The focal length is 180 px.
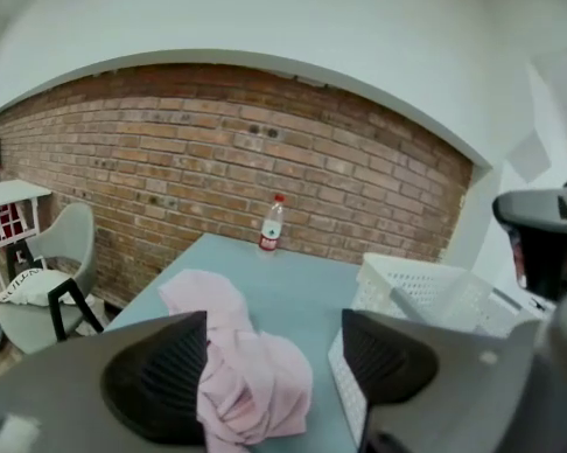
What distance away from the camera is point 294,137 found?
2.055ft

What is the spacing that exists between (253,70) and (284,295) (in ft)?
2.65

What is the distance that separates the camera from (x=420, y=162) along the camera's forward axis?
66.9cm

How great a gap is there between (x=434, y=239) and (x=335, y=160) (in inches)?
27.35

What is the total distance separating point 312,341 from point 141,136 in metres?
0.96

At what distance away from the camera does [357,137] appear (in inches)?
24.96

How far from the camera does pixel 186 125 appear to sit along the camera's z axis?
587mm

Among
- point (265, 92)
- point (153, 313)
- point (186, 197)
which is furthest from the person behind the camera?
point (186, 197)

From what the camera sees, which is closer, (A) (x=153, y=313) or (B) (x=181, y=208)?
(A) (x=153, y=313)

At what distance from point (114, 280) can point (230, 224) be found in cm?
83.7

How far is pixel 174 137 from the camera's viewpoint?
0.59 metres

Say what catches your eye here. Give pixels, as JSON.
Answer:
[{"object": "pink garment", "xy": [247, 384]}]

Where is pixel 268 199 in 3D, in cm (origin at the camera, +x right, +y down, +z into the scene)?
(-5.7, -10.9, 68.6)

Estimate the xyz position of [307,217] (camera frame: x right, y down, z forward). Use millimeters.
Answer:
(98, -36, 714)

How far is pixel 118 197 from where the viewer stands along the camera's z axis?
0.64 m

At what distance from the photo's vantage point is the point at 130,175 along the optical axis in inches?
24.39

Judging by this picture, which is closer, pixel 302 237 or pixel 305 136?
pixel 305 136

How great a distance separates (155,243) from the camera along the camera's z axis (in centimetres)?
71.1
